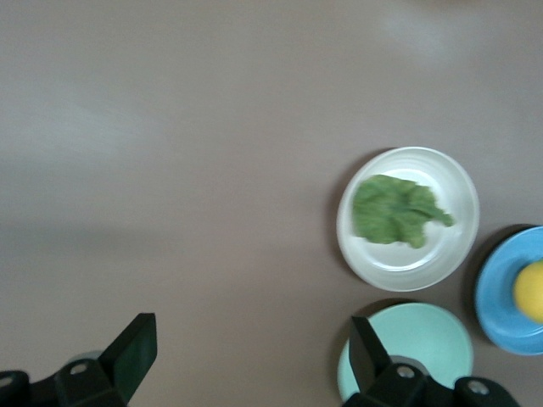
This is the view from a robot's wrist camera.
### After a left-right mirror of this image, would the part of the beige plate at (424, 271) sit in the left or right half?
Left.

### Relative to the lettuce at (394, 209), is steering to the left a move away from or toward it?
Away from.

